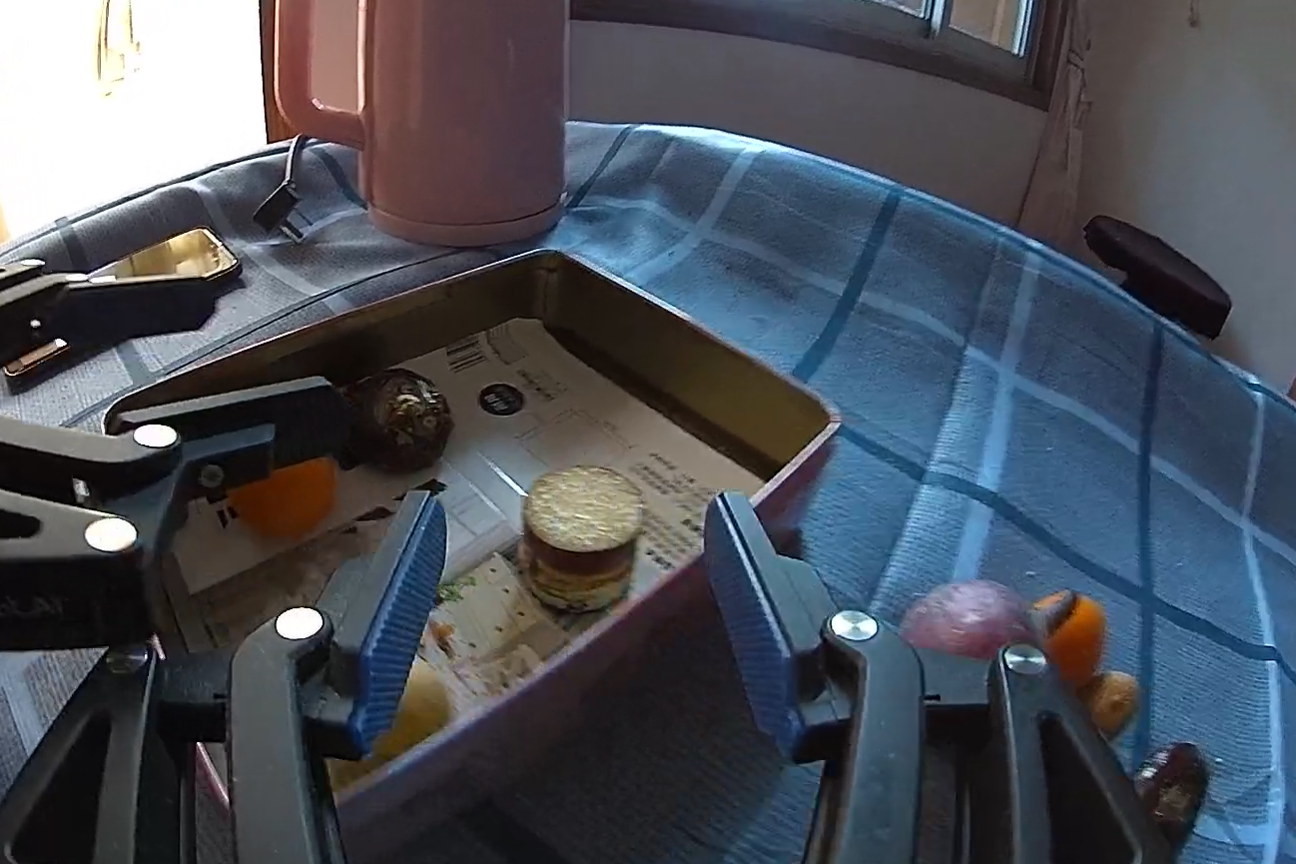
A caption banner slides in from one edge of the photo. From which edge, top or bottom, must it come to cover the pink electric kettle before the snack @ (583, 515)?
top
Would the lens need a shorter focus distance for the snack than for the pink electric kettle?
yes
If the photo is cropped starting at the lower edge, would the pink electric kettle be removed before the snack?
no
After setting the jaws for the pink electric kettle and then reaching for the snack, is the jaw gap too narrow or too wide?
too wide
